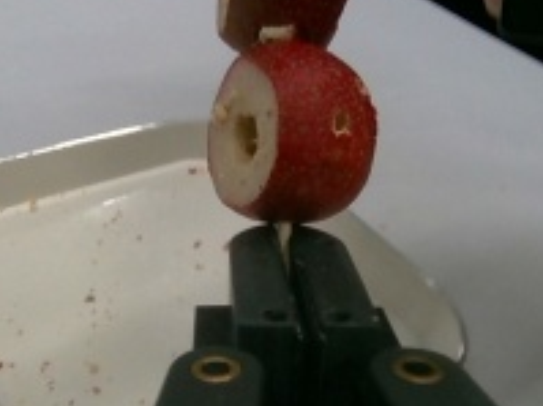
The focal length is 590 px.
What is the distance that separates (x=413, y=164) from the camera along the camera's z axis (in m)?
0.318

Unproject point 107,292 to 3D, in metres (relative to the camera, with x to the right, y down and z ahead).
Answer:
(-0.054, 0.030, 0.192)

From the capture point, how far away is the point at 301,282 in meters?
0.090

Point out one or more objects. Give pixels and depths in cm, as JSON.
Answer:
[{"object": "small metal tray", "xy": [50, 298], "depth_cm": 18.4}]

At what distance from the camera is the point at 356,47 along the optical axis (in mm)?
427

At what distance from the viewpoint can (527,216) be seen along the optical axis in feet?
1.007

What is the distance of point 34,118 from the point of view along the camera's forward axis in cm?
26.3

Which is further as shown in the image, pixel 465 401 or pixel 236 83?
pixel 236 83

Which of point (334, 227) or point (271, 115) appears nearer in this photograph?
point (271, 115)

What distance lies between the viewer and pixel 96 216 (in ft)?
0.718

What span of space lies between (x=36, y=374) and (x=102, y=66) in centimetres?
19.8

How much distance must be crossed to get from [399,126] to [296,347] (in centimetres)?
28.8

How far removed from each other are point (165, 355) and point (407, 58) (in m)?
0.324

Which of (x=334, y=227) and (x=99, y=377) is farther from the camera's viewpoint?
(x=334, y=227)

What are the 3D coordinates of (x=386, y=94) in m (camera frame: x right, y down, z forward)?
(0.070, -0.067, 0.379)

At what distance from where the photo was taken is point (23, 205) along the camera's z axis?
21.3cm

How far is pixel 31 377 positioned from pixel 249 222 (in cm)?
10.8

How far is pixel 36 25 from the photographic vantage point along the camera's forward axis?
1.095 ft
